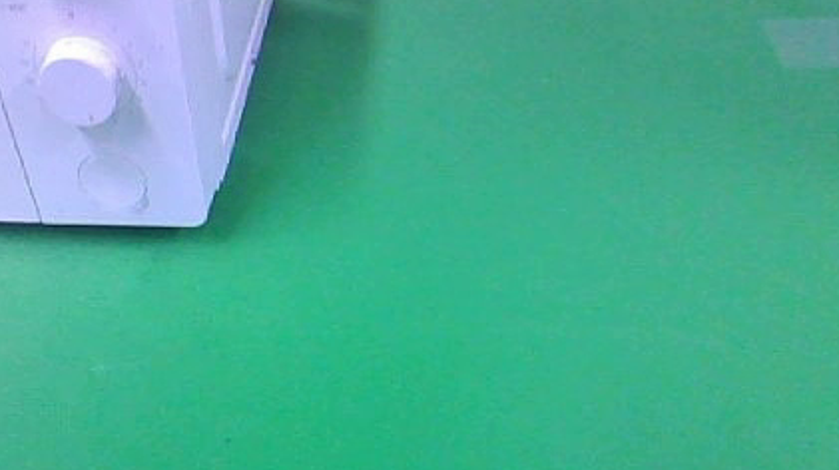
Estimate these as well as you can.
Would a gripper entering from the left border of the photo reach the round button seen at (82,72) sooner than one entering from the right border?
Yes
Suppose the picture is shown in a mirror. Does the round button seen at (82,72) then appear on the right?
Yes
